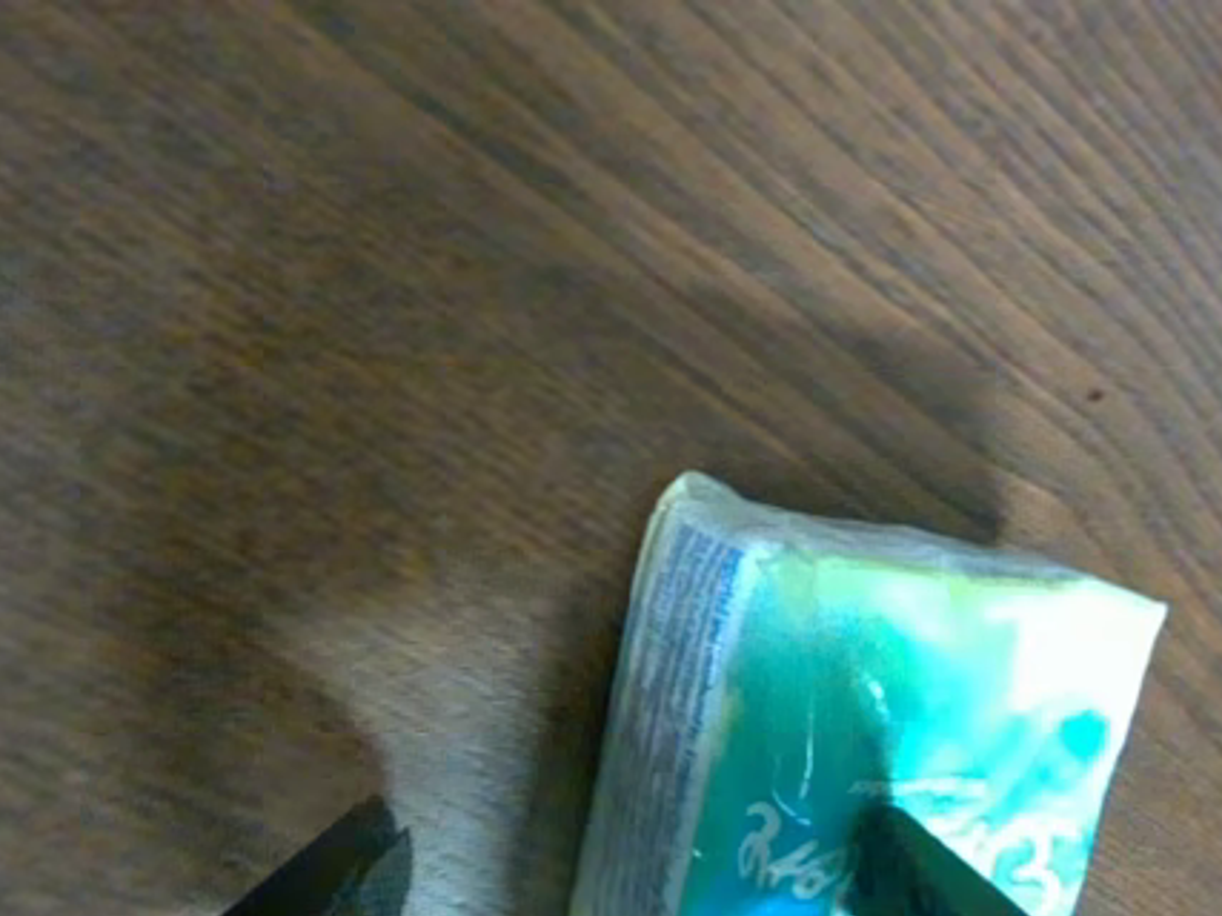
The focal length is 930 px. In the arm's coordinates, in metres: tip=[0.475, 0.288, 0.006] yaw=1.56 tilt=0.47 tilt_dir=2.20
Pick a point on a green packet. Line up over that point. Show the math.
Green packet: pixel (862, 662)
Where the gripper would land: (619, 853)
Error right in the image: about 0.023 m
Error up in the image: about 0.021 m
Image right, in the arm's axes = (cos(yaw), sin(yaw)) = (cos(1.56), sin(1.56)) = (0.011, 1.000)
Image up, in the arm's axes = (-sin(yaw), cos(yaw)) = (-1.000, 0.011)
Move = error right * image right + error up * image up = 0.023 * (0.011, 1.000) + 0.021 * (-1.000, 0.011) = (-0.021, 0.023) m
Goal = tip + move = (0.475, 0.288) + (-0.021, 0.023) = (0.454, 0.311) m
Distance to move = sqrt((-0.021)^2 + 0.023^2) = 0.031 m
Lined up before the move (within 0.02 m)? 0.031 >= 0.02, so no
